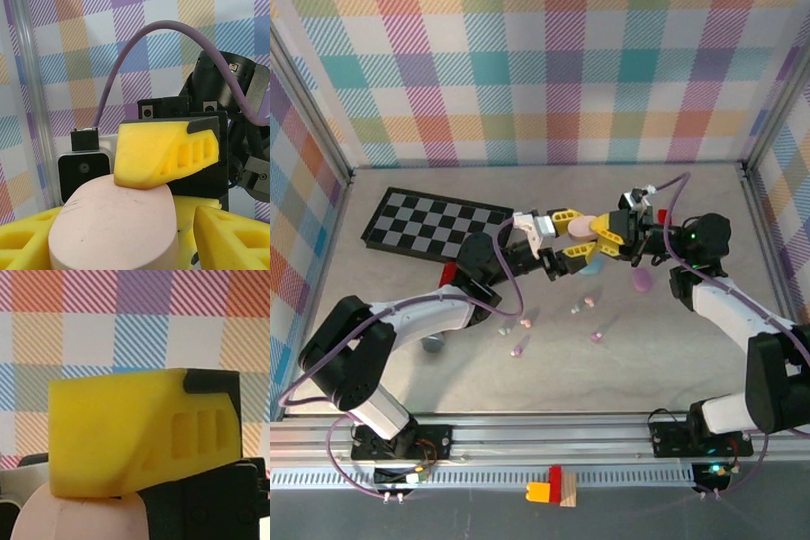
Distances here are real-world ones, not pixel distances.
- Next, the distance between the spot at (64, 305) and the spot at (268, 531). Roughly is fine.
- Roughly 22 inches.
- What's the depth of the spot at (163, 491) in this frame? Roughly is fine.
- Roughly 6 inches.
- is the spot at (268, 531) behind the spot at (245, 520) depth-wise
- Yes.
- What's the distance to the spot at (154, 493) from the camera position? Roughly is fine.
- Roughly 6 inches.
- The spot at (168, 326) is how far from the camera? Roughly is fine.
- Roughly 30 inches.
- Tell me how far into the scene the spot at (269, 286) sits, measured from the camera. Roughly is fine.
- Roughly 29 inches.
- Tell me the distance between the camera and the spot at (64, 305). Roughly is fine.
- Roughly 29 inches.
